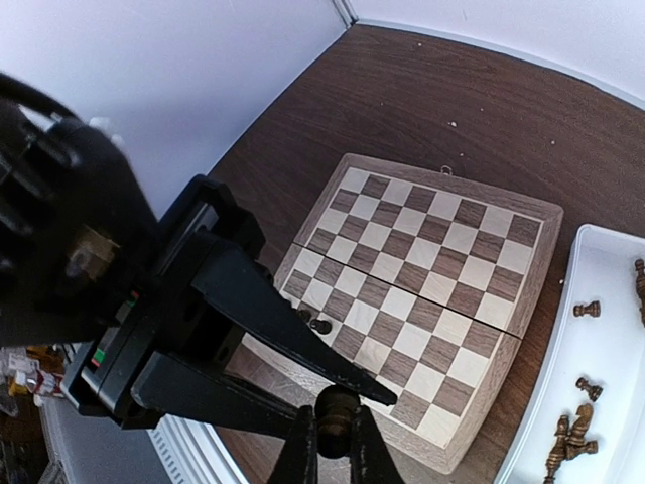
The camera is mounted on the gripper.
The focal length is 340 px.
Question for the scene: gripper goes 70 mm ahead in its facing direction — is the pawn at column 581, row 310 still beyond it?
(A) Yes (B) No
A
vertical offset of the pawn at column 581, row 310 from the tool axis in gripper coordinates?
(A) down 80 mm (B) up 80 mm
A
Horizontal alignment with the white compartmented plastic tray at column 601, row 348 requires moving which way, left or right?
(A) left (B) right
B
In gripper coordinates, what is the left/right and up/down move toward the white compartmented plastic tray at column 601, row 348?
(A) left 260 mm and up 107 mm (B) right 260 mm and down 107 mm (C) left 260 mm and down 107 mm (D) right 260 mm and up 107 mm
B
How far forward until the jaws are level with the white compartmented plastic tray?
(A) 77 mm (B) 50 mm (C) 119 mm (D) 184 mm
C
